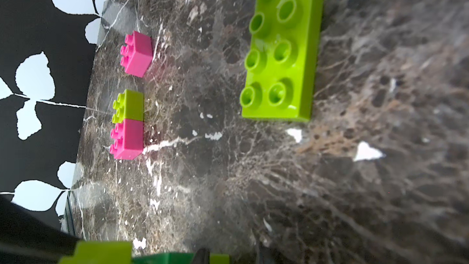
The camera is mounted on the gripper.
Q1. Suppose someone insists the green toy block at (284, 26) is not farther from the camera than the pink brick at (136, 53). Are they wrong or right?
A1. right

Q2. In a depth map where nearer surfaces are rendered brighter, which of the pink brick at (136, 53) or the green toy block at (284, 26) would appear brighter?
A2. the green toy block

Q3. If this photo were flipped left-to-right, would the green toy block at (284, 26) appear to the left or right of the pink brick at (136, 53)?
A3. left

